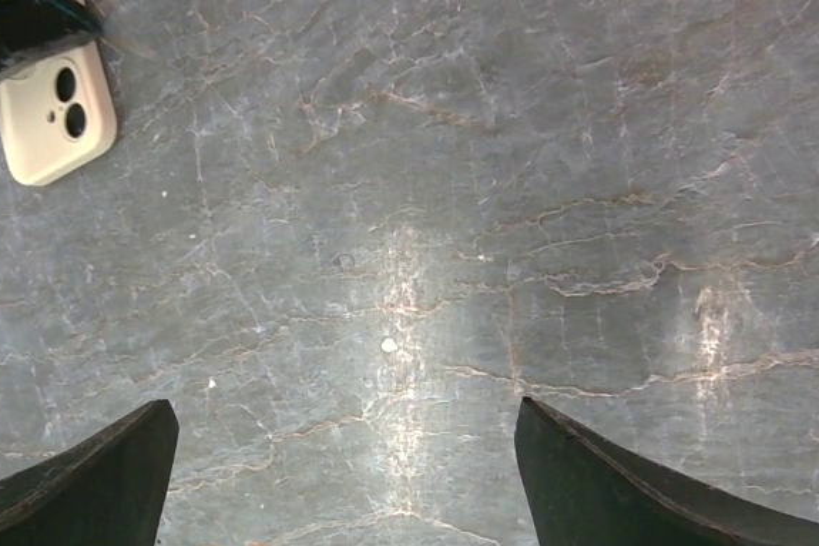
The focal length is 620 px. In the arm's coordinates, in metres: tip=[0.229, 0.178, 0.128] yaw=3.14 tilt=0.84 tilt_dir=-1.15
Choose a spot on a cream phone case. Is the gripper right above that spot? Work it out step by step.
Cream phone case: pixel (54, 110)
Spot straight below the gripper: (464, 349)
Offset right in the image ≈ -0.204 m
Offset up in the image ≈ 0.113 m
Image right, in the arm's axes = (cos(yaw), sin(yaw)) = (cos(3.14), sin(3.14)) = (-1.000, 0.002)
Image up, in the arm's axes = (-sin(yaw), cos(yaw)) = (-0.002, -1.000)
Move = offset right × image right + offset up × image up = -0.204 × (-1.000, 0.002) + 0.113 × (-0.002, -1.000) = (0.204, -0.113) m
New position = tip + move = (0.229, 0.178) + (0.204, -0.113) = (0.433, 0.065) m
Distance to move = √(0.204² + (-0.113)²) = 0.233 m
Lined up (within 0.02 m)? 0.233 ≥ 0.02, so no
